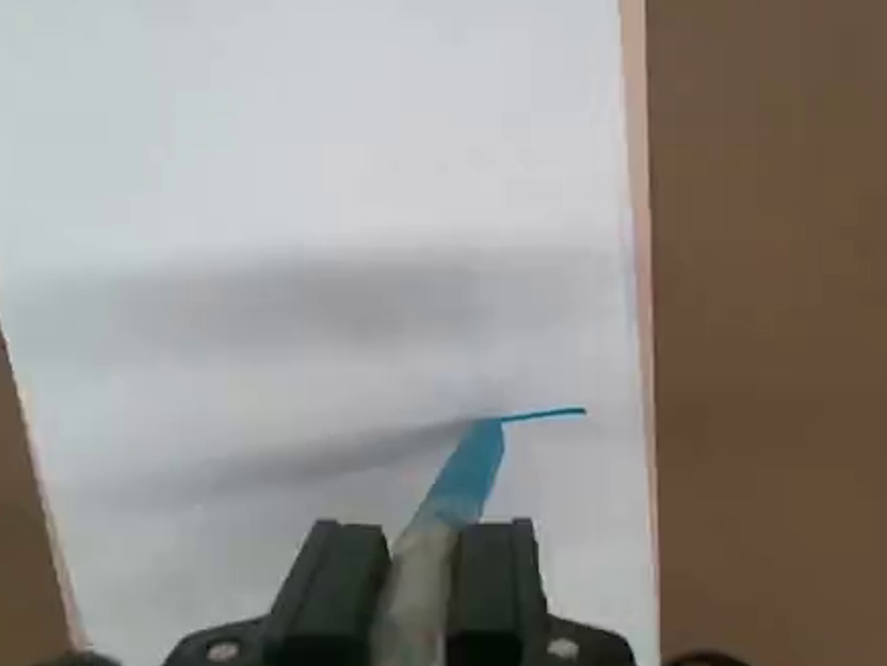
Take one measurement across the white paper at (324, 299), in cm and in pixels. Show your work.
Actual size ≈ 21.4 cm
Edge pixels: (1, 322), (632, 278)
Size in the image = sqrt((632 - 1)^2 + (322 - 278)^2) = 633 px
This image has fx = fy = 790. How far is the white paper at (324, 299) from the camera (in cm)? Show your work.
Distance from the camera = focal length * actual size / size in the image = 790 * 21.4 / 633 = 26.7 cm
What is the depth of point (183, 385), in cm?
26.7
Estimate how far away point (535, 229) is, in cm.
27.3
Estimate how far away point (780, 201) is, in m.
0.287
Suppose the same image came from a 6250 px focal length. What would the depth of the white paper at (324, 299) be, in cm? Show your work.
Distance from the camera = focal length * actual size / size in the image = 6250 * 21.4 / 633 = 211.3 cm
